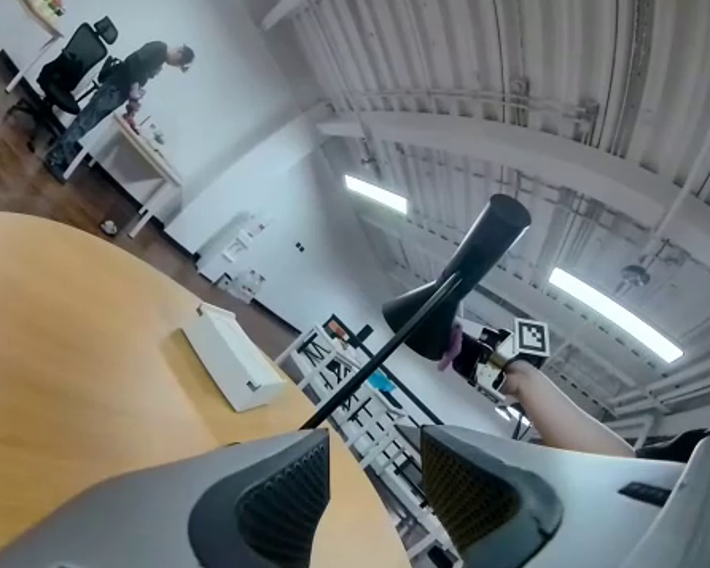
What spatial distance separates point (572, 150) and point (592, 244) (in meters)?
0.91

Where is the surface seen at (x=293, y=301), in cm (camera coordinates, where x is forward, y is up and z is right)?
(480.8, -34.6, -124.2)

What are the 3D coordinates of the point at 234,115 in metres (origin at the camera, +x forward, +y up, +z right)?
(2.661, 2.193, -1.592)

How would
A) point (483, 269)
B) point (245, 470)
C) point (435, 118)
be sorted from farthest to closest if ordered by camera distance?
point (435, 118), point (483, 269), point (245, 470)

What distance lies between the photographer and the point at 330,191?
401.4 cm

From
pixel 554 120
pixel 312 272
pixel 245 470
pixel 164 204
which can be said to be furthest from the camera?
pixel 312 272

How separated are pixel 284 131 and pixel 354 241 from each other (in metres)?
2.48

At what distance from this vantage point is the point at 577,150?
42.84 inches

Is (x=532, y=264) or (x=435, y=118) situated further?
(x=532, y=264)

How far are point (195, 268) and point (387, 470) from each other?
3512 millimetres

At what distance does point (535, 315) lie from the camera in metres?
2.37

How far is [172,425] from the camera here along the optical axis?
258mm

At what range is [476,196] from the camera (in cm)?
233.5

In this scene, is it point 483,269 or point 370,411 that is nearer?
point 483,269

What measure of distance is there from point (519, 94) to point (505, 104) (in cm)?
14.1

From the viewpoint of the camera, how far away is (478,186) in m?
2.23

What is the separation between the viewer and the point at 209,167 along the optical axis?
2.85 meters

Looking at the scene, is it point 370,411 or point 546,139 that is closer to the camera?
point 546,139

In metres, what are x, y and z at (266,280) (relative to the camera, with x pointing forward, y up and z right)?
(4.177, 0.066, -1.566)

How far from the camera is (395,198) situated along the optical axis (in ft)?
8.49

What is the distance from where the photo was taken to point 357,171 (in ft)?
12.73

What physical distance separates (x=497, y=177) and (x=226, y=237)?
338.4cm

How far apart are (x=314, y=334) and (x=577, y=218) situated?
3.57m
